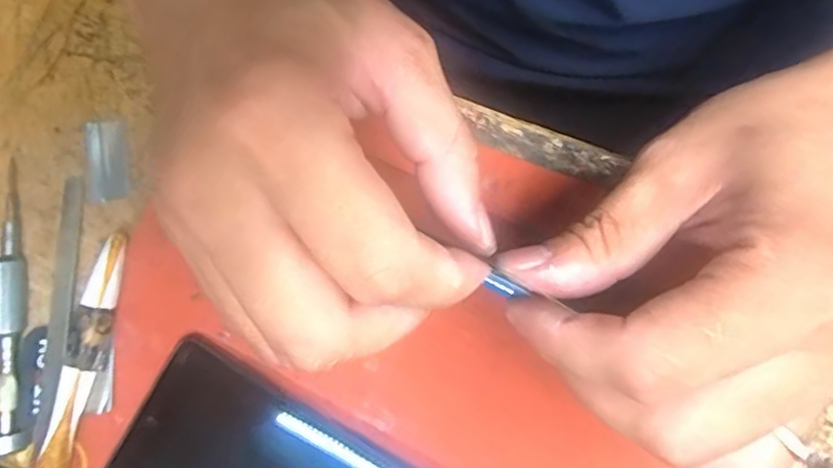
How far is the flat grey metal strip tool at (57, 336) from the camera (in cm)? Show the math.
Opposite edges: (74, 176), (37, 459)
Physical span parallel to the image plane ≈ 12.7 cm
Span in the image = √((74 - 37)² + (459 - 176)²) = 285 px
Focal length ≈ 590 px
Distance from the camera = focal length × physical span / span in the image = 590 × 12.7 / 285 = 26.3 cm
